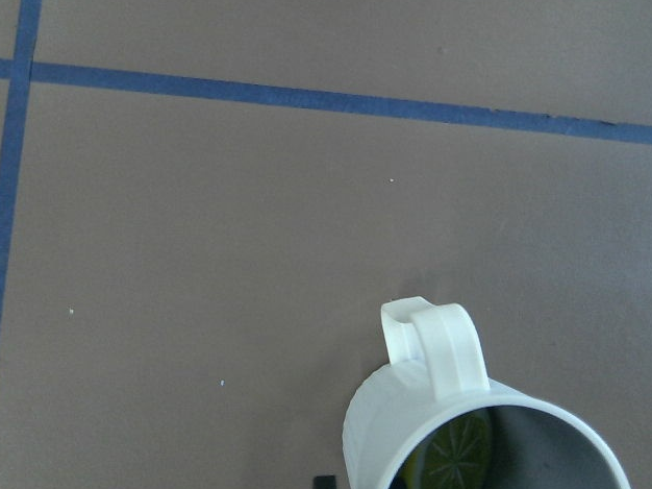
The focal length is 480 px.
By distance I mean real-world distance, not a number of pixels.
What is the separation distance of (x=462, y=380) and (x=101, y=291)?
0.560 feet

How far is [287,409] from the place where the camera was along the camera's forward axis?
23.5 centimetres

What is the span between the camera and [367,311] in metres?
0.24

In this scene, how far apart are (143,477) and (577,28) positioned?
0.32 metres

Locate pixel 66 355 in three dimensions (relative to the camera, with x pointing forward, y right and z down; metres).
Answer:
(0.229, -0.123, 0.052)

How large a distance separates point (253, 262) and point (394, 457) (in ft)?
0.38

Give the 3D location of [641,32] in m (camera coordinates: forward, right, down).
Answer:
(0.261, 0.170, -0.114)

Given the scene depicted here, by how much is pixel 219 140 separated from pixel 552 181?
172 millimetres

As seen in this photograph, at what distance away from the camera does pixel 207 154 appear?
0.24 meters

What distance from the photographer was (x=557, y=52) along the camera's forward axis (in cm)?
25.7

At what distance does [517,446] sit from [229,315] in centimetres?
14.6

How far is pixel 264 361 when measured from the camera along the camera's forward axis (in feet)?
0.77

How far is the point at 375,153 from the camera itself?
246mm

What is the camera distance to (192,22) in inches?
9.57

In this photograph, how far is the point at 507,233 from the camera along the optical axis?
0.25 metres

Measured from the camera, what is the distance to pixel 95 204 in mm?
234

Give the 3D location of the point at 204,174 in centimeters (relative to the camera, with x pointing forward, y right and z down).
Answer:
(23.9, -6.0, -3.4)

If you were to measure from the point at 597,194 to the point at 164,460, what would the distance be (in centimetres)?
25.5
